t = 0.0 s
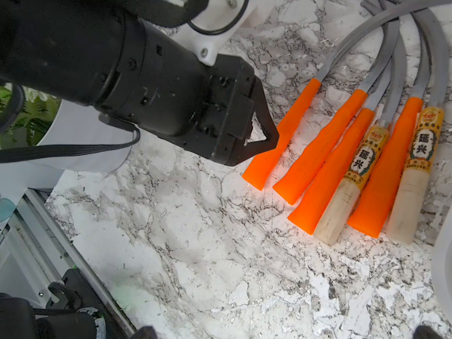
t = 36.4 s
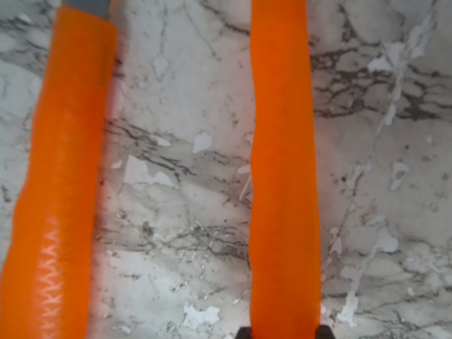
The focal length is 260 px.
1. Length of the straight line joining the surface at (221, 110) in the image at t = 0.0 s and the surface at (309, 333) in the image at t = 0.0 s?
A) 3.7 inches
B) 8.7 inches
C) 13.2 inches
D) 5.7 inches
B)
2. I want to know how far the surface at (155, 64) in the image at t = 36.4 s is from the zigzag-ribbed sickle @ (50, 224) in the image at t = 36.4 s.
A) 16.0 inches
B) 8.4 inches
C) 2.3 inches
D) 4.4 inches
C)
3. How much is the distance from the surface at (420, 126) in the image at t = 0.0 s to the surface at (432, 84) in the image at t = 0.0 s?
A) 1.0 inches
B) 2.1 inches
B)
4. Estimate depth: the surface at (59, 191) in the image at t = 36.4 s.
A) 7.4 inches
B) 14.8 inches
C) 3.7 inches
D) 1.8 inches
C)
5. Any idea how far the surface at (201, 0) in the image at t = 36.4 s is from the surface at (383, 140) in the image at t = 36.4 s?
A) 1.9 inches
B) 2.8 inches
B)
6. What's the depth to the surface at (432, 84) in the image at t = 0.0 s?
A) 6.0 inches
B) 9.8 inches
B)
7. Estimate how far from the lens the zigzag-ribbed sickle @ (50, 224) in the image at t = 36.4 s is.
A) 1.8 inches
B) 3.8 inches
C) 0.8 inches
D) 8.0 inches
B)
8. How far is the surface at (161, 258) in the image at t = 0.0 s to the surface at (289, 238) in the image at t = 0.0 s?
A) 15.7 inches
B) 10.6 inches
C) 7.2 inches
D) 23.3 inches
C)
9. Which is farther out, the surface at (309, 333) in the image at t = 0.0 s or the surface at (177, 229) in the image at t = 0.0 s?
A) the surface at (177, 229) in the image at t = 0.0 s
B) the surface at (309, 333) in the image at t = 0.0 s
A)
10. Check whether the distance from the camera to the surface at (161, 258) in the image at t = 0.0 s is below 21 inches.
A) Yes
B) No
A)
